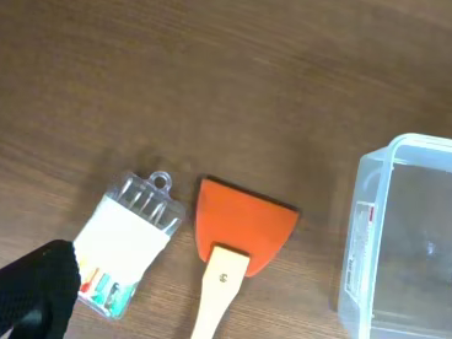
**Question:** How far does the hand need to go straight ahead to be even with the wooden handle in centimeters? Leave out the unit.
**Answer:** 18.6

**Question:** The wooden handle — left of the gripper or not?
**Answer:** Yes.

